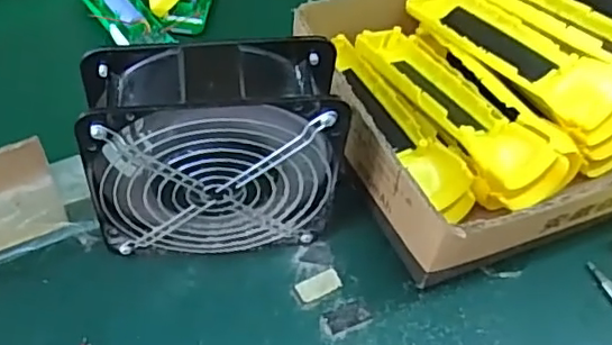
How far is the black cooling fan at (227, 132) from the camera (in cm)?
40.9
